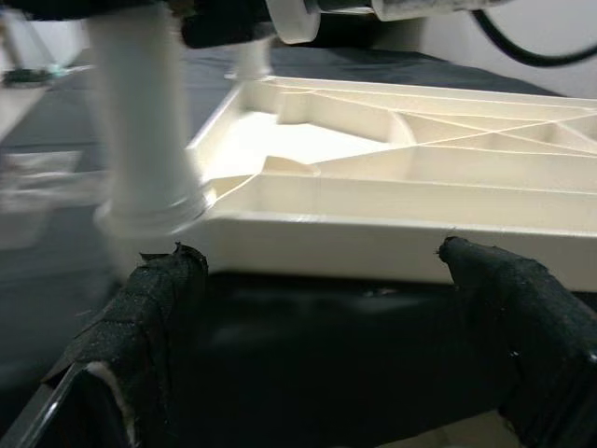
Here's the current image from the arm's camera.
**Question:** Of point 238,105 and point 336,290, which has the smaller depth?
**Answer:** point 336,290

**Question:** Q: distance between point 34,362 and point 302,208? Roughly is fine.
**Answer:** 14 centimetres

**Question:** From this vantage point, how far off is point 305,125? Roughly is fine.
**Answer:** 39 centimetres

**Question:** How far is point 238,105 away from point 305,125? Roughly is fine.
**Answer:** 7 centimetres

